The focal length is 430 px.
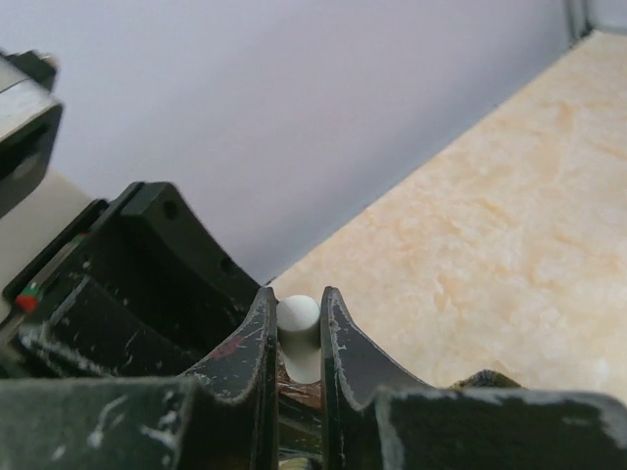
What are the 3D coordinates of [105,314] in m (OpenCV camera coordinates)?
(-0.061, 0.023, 0.124)

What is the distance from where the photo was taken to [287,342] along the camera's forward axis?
0.130 metres

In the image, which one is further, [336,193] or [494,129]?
[336,193]

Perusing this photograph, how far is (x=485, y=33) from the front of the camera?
0.638 m

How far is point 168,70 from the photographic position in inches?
20.36

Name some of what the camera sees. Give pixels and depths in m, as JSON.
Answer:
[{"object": "white cap", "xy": [298, 331], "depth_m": 0.128}]

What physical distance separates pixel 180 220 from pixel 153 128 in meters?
0.438

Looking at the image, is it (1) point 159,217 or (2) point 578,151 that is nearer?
(1) point 159,217

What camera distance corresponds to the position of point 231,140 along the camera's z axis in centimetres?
58.9

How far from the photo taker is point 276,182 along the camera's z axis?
646mm

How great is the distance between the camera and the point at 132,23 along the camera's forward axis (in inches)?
18.85

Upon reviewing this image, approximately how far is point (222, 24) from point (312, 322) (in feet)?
1.601

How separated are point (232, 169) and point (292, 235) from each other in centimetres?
15.6

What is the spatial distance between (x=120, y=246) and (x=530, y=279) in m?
0.418

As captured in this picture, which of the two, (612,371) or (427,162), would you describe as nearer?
(612,371)

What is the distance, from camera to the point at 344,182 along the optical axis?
0.687 meters

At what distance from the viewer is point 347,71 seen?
23.49 inches

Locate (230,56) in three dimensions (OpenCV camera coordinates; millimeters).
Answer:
(-104, -225, 533)
